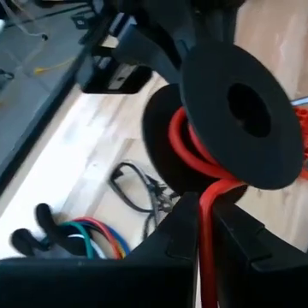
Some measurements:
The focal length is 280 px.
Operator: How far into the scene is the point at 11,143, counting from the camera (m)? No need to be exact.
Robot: That's 2.31 m.
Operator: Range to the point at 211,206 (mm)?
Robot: Roughly 87 mm from the viewpoint.
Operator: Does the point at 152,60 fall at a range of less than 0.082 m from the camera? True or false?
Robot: False
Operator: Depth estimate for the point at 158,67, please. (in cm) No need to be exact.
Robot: It's about 17 cm away.
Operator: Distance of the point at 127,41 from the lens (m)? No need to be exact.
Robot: Approximately 0.17 m.
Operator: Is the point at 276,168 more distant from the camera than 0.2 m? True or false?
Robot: False
